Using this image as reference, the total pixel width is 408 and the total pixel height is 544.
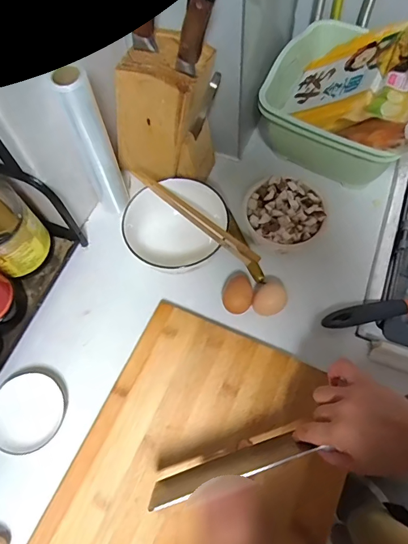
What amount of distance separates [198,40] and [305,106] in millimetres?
259

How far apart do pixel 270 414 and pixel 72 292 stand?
0.331 meters

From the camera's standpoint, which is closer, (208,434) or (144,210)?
(208,434)

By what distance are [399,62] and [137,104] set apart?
0.355m

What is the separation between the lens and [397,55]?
1.783 feet

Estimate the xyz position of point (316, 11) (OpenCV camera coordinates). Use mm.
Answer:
(187, -434, 674)

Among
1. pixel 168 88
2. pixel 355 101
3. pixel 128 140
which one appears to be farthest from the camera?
pixel 128 140

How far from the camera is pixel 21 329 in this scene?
0.588 m

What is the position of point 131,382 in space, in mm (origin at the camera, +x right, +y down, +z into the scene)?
(-97, 148, 545)

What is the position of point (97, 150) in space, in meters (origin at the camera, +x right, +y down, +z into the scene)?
(-0.145, -0.166, 0.554)

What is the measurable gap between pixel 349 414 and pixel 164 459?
240 millimetres

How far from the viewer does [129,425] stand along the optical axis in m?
0.519

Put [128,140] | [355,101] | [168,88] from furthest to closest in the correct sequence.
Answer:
[128,140]
[355,101]
[168,88]

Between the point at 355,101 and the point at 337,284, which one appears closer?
the point at 355,101

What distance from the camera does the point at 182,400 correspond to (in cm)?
52.7

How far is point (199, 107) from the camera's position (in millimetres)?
546

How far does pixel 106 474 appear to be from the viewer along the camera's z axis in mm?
498

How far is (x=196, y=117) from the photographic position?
56.7cm

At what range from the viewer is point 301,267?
26.51 inches

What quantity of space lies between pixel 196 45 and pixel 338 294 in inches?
16.02

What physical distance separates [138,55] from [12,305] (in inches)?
14.97

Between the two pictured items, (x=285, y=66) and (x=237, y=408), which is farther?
(x=285, y=66)

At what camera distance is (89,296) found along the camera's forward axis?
2.002ft
